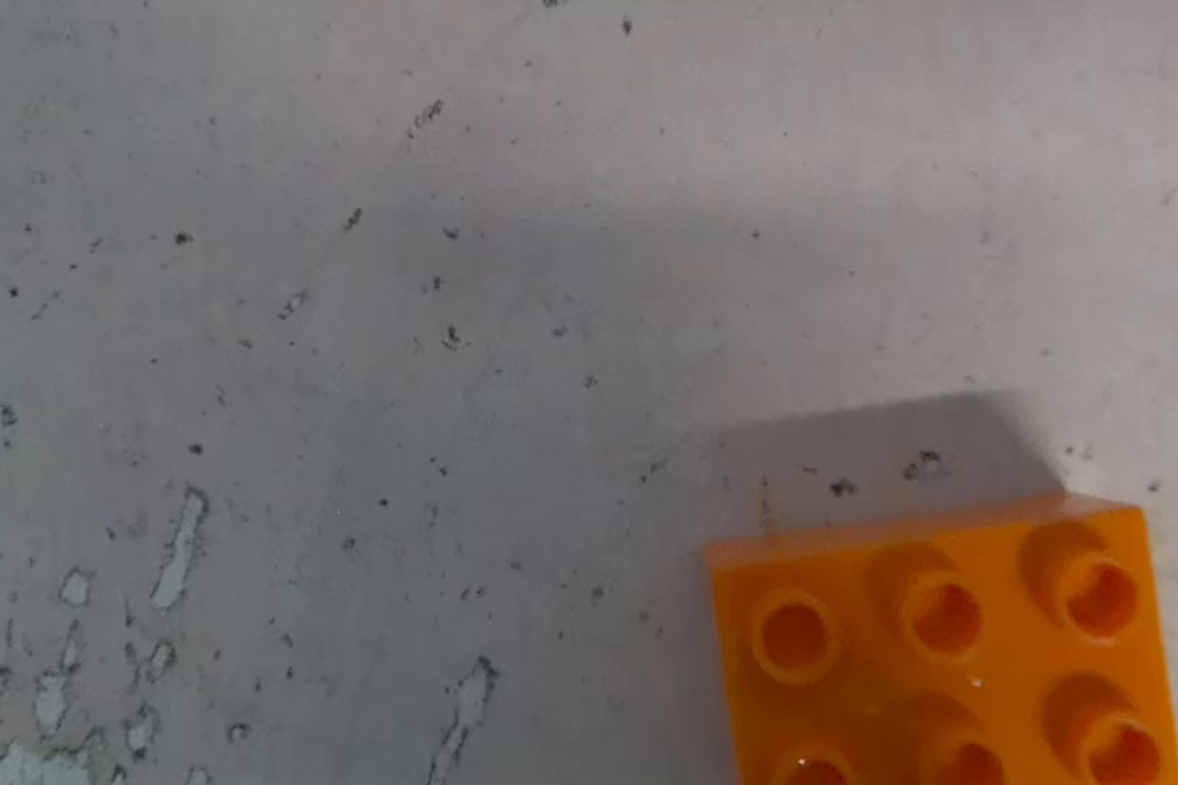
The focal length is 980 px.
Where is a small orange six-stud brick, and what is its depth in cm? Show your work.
Position in the image: (946, 679)
Edges: (728, 706), (1164, 650)
Apparent size = sqrt((1164 - 728)^2 + (706 - 650)^2) = 440 px
Actual size ≈ 4.7 cm
Depth = focal length * actual size / apparent size = 980 * 4.7 / 440 = 10.5 cm
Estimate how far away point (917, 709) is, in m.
0.108
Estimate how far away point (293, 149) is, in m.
0.136
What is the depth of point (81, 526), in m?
0.139
